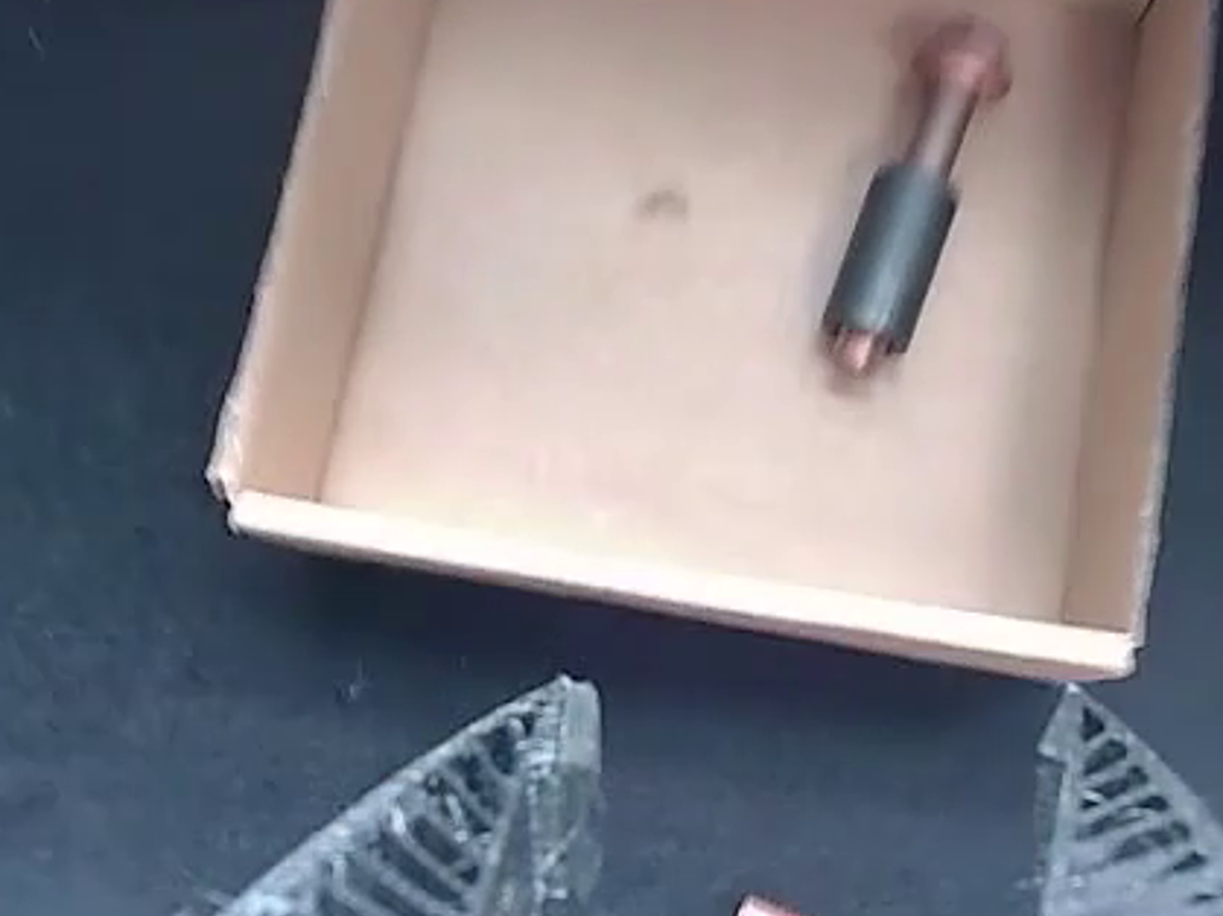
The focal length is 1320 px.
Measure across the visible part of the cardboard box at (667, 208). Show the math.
Real size ≈ 16.7 cm
Opposite edges: (293, 165), (1183, 269)
Size in pixels = sqrt((1183 - 293)^2 + (269 - 165)^2) = 896 px
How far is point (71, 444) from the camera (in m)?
0.276
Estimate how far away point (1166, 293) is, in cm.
25.2
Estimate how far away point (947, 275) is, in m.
0.281
